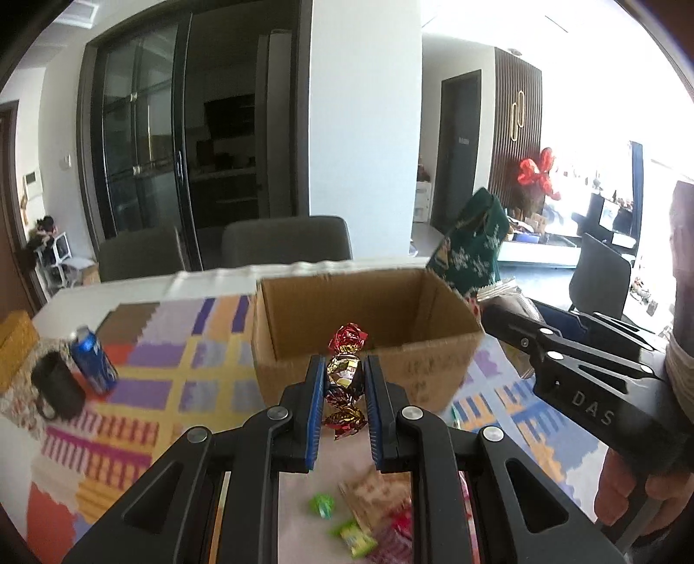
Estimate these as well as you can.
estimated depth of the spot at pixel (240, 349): 42 cm
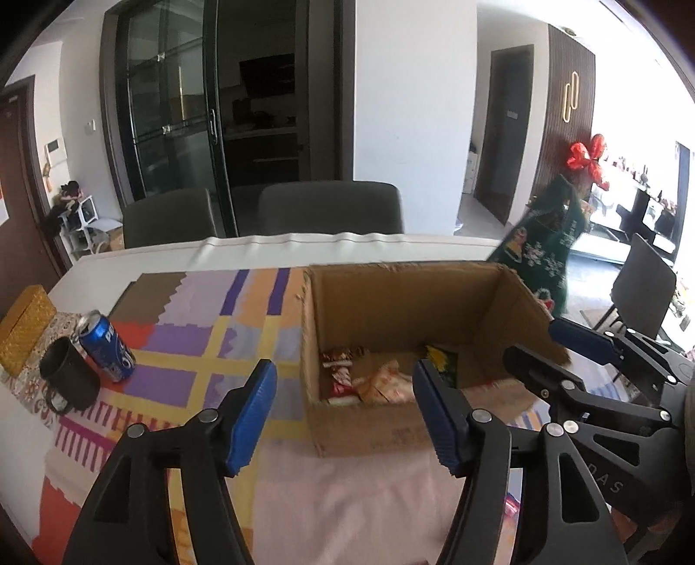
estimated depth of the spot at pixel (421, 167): 120 cm
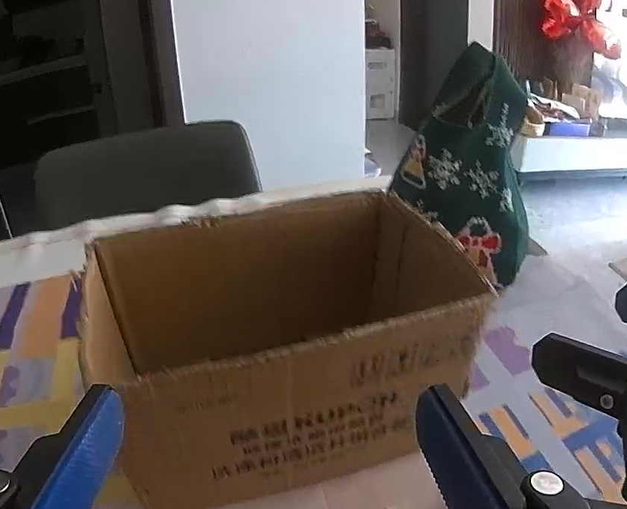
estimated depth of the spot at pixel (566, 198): 238 cm
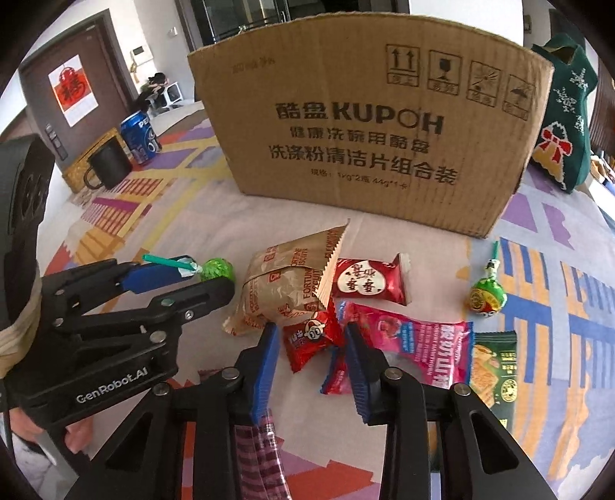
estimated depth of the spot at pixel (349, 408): 11 cm
